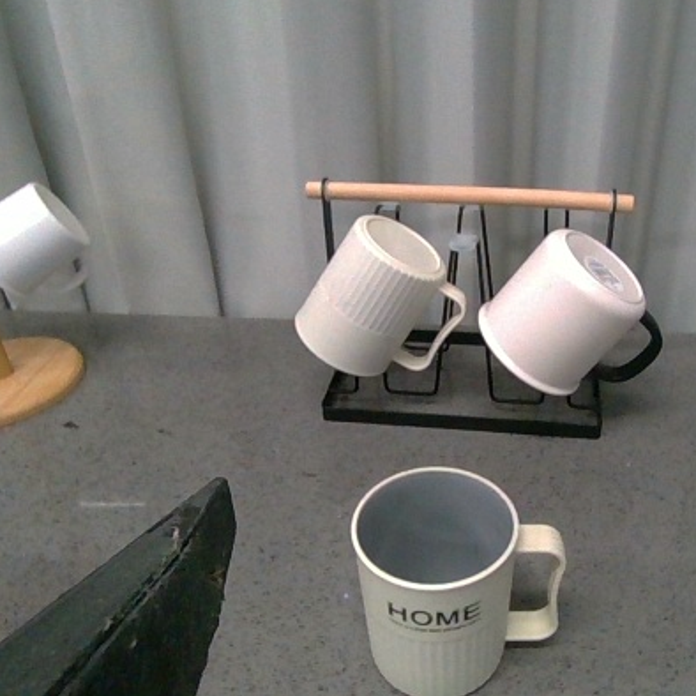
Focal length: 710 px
In standard image coordinates, where y grows downward, which of the mug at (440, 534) or the cup has the larger y value?
the mug
Are both of these false from the camera's view: 'the cup is right of the gripper' and 'the gripper is left of the cup'?
yes
